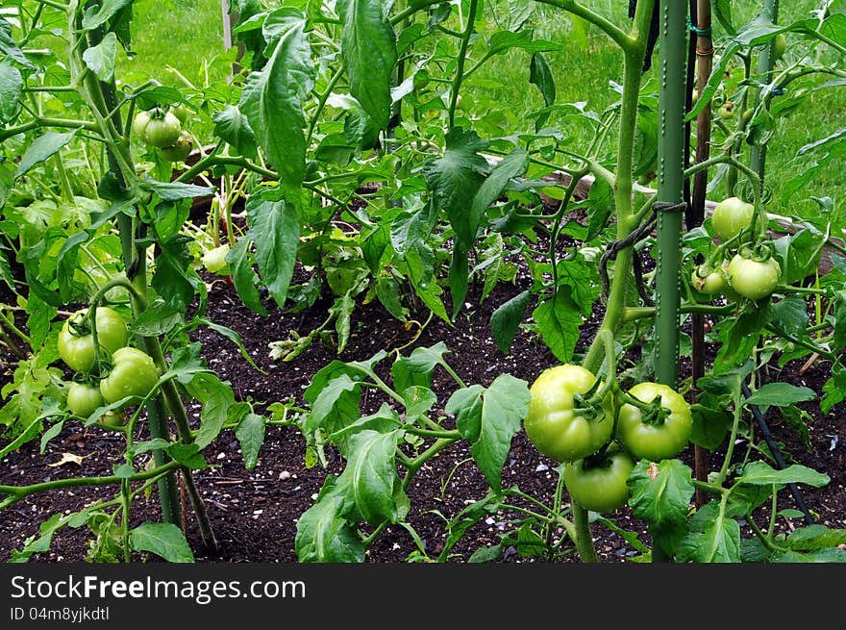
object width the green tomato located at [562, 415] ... 7.4 centimeters.
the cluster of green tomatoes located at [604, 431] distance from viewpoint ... 110.0 centimeters.
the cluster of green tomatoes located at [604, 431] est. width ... 13.3 centimeters.
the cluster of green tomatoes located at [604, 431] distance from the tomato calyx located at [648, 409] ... 4.0 centimeters.
